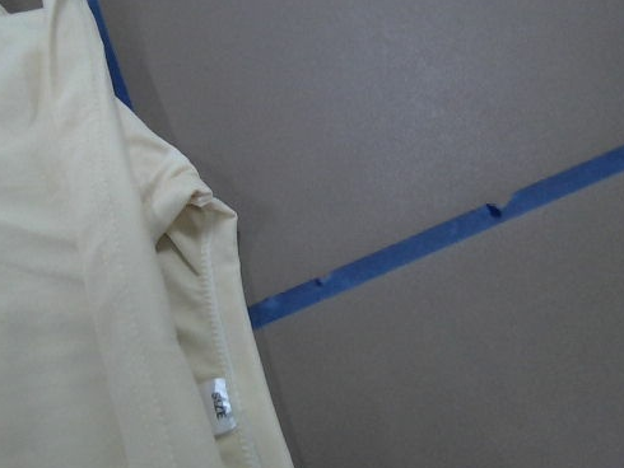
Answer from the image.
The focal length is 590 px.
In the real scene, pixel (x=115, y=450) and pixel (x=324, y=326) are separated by 92 millimeters, point to point.
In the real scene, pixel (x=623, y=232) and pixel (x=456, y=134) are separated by 76 millimeters, point to point.
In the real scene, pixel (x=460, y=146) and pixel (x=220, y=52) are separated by 125 millimeters, point to point.
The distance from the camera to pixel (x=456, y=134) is 252 millimeters.
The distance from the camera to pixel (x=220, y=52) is 290 millimeters.
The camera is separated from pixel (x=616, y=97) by 246 millimeters.
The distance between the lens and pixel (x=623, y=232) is 224 millimeters.
